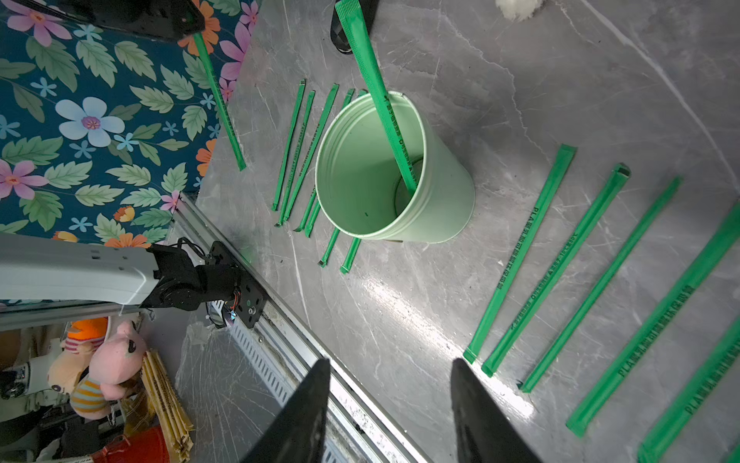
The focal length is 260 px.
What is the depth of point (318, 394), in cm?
8.2
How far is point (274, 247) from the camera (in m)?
0.475
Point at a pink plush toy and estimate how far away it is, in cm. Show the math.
Pixel: (116, 360)
Endpoints: (91, 360), (125, 380)
Size in the image = √((125 − 91)² + (380 − 360)²) = 39 px
Actual size ≈ 8.8 cm
Distance = focal length × actual size ÷ size in the image = 260 × 8.8 ÷ 39 = 58.7 cm
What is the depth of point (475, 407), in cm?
7.1
